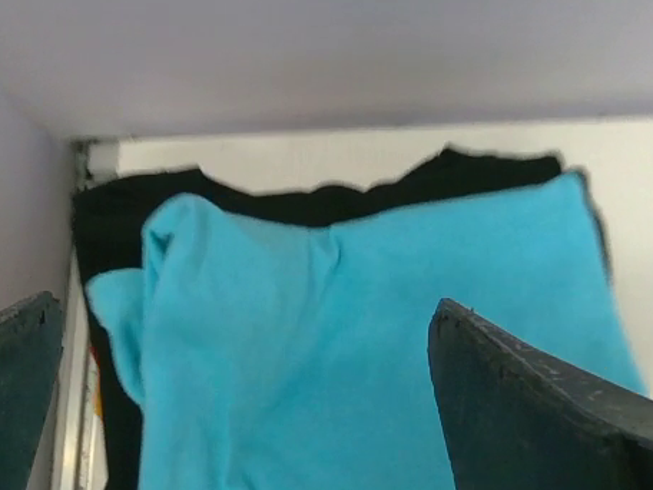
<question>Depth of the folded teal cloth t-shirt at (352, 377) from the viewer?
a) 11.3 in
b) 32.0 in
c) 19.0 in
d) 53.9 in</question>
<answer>a)</answer>
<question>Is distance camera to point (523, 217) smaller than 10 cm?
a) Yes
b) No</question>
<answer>b)</answer>
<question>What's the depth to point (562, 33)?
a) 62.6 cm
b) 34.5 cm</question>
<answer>b)</answer>
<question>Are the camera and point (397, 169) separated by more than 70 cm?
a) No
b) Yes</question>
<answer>a)</answer>
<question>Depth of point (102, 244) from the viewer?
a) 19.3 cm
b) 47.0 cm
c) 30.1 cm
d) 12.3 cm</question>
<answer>c)</answer>
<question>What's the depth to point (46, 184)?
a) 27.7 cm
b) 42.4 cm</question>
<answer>b)</answer>
